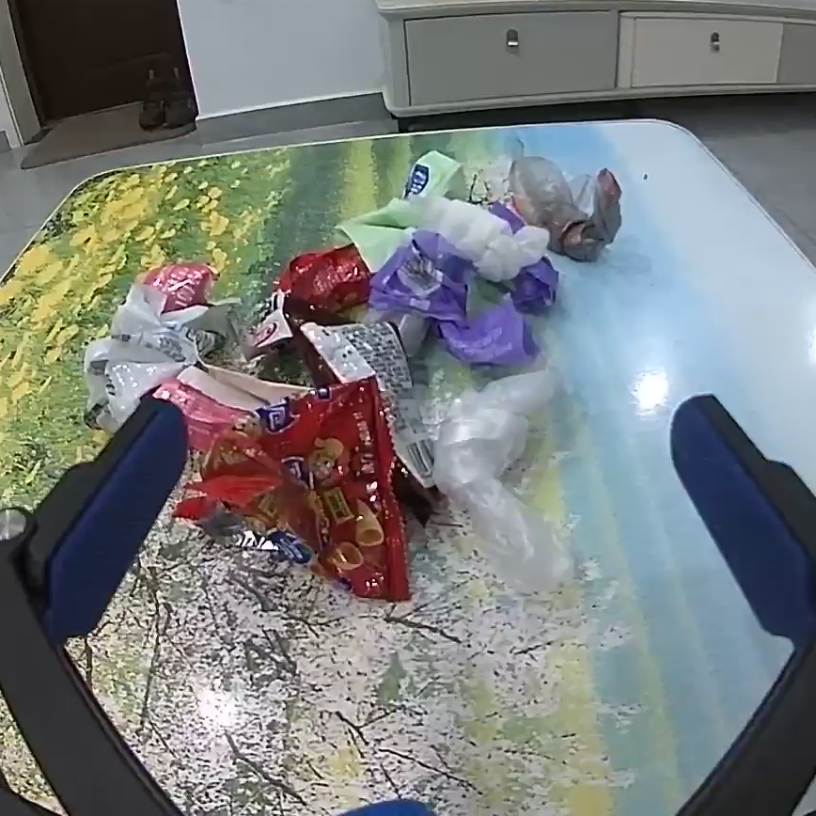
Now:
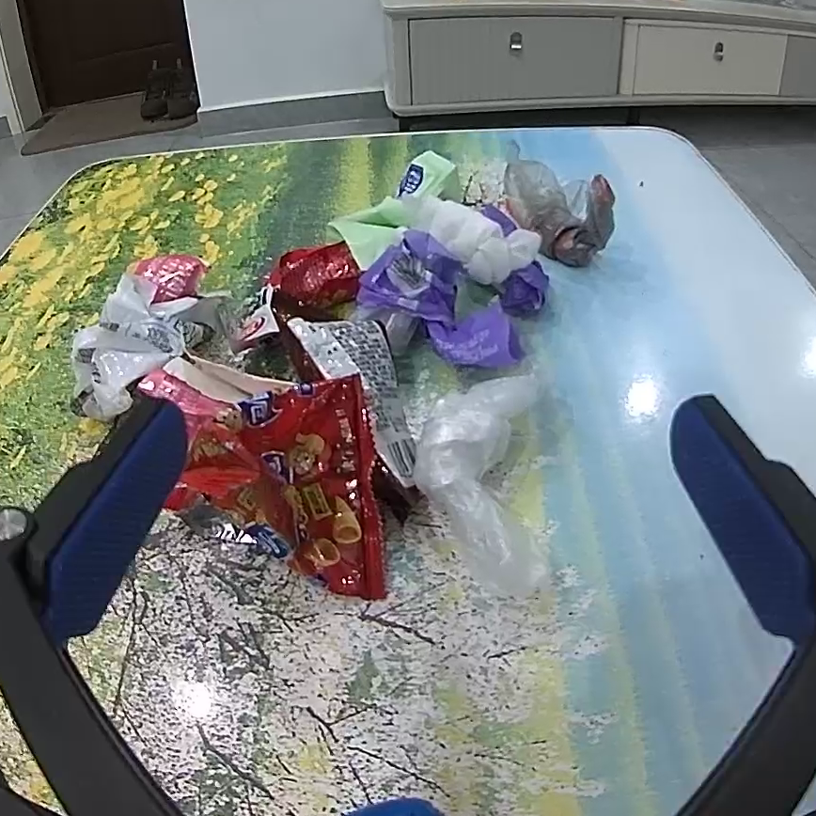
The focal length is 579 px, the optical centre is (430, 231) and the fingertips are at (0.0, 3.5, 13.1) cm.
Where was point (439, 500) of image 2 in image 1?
[460, 499]
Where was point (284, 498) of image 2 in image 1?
[306, 503]
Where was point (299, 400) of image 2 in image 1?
[316, 404]
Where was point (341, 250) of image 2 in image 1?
[350, 253]
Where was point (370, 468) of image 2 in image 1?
[390, 470]
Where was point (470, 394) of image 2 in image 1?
[486, 392]
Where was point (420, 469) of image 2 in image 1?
[440, 469]
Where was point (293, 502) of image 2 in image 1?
[315, 507]
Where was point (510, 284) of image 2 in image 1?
[520, 281]
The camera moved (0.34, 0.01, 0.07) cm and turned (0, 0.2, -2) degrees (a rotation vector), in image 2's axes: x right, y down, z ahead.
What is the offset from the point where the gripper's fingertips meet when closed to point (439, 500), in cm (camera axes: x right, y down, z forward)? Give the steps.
In image 1: (460, 499)
Lens distortion: large, but it has little effect on this depth
With the camera's turn undone = (460, 499) rotated by (0, -0.2, 2) degrees = (449, 500)
Parallax in x = 449 − 439 = 10 px
Pixels from centre = 449 − 430 = 19 px
Depth = (focal length × move right − pixels from centre × move ahead) ÷ parallax = (579 × 0.34 − 19 × 0.07) ÷ 10 = (196.86 − 1.33) ÷ 10 = 195.53 ÷ 10 = 19.6 cm
Right of the camera ≈ 0.3 cm
Down from the camera ≈ 9.9 cm
Offset = (right, down, depth) − fingertips = (0.3, 9.9, 19.6) − (0.0, 3.5, 13.1) = (0.3, 6.4, 6.5) cm
Between the fingers? no
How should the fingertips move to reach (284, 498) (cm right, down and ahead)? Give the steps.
In image 1: (306, 503)
Lens distortion: too large to triangulate
Depth ≈ 17.1 cm
Right of the camera ≈ -4.8 cm
Down from the camera ≈ 8.7 cm
Offset = (right, down, depth) − fingertips = (-4.8, 8.7, 17.1) − (0.0, 3.5, 13.1) = (-4.8, 5.2, 4.0) cm
Between the fingers? no
